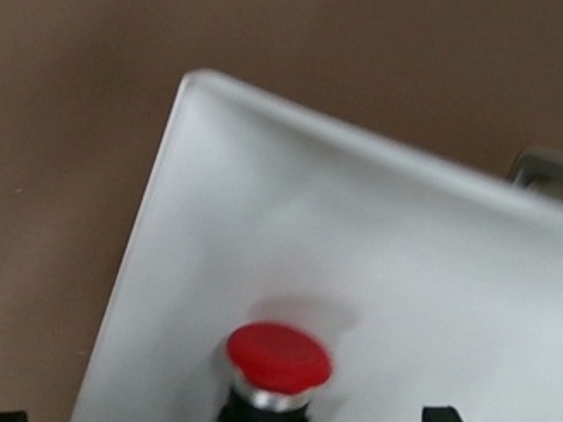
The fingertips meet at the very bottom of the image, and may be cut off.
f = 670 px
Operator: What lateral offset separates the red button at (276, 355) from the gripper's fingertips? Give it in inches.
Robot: 0.5 in to the right
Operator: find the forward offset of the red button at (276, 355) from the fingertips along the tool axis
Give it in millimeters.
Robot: about 78 mm
